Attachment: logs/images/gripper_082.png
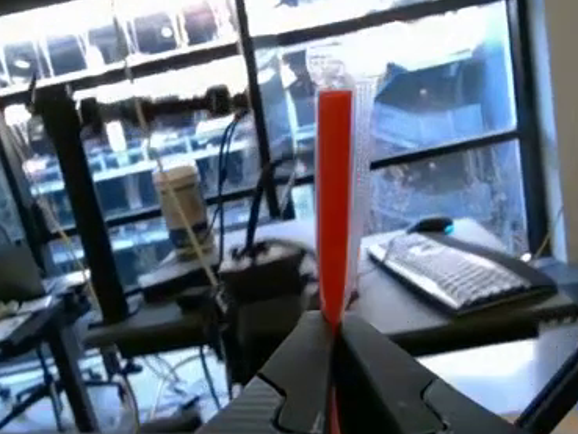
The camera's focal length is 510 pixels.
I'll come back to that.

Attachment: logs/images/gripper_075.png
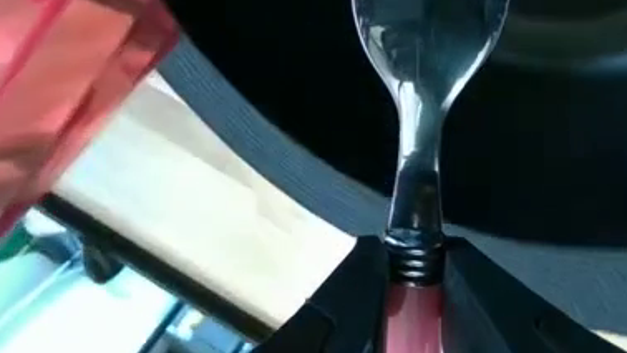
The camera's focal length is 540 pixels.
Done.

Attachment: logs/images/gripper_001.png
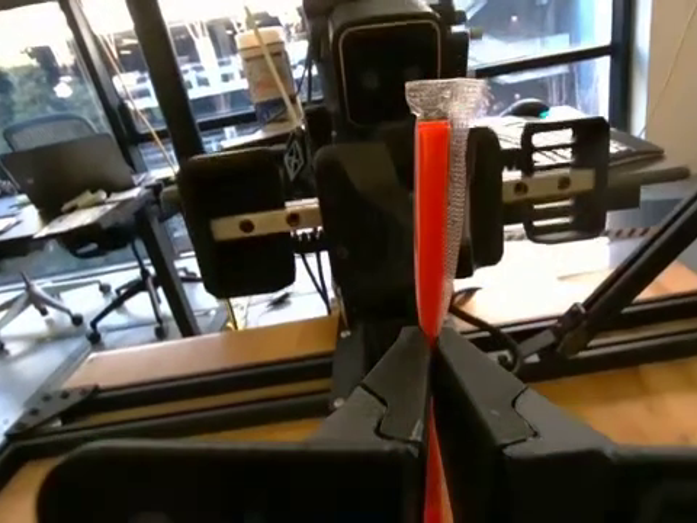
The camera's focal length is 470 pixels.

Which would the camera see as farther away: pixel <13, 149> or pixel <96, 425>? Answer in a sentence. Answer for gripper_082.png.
Pixel <13, 149> is farther.
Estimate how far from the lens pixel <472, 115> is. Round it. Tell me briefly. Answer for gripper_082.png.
Maybe 3.1m.
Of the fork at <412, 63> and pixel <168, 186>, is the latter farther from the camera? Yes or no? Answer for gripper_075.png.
Yes
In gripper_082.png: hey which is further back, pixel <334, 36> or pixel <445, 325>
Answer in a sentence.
That's pixel <334, 36>.
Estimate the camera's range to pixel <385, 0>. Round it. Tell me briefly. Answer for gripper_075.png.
0.1m, roughly.
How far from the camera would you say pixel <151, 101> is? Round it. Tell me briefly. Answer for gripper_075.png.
Around 0.3m.
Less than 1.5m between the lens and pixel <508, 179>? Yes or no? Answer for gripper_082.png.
No
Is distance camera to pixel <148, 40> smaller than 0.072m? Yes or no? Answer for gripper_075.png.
No
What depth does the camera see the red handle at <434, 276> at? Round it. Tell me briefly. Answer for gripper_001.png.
Looks like 0.1m.
